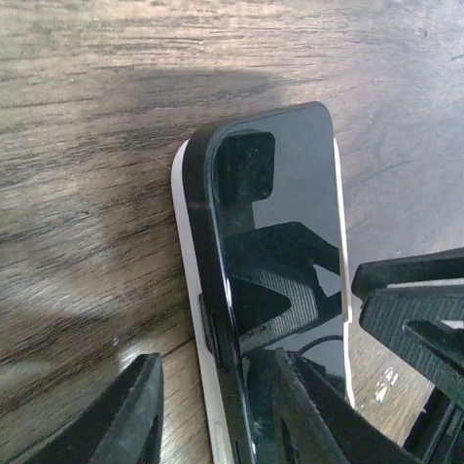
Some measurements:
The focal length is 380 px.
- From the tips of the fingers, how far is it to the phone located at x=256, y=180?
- 5.2 cm
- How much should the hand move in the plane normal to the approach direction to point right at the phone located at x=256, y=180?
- right by 1.0 cm, up by 4.2 cm
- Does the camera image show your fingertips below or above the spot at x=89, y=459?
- above
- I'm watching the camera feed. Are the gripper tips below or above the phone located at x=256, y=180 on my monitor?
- below
